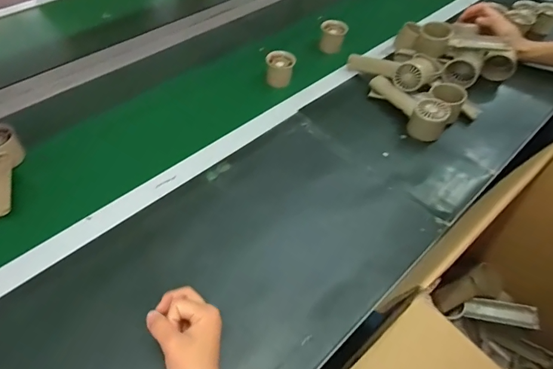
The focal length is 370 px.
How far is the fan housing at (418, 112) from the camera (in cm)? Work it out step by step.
Edge pixels: (369, 84), (449, 117)
Actual span ≈ 16.0 cm
Span in the image = √((449 - 369)² + (117 - 84)²) = 87 px
Depth = focal length × actual span / span in the image = 370 × 16.0 / 87 = 68.0 cm
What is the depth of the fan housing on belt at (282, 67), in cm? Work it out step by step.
Edge pixels: (279, 50), (279, 88)
Actual span ≈ 7.7 cm
Span in the image = 88 - 50 = 38 px
Depth = focal length × actual span / span in the image = 370 × 7.7 / 38 = 75.0 cm
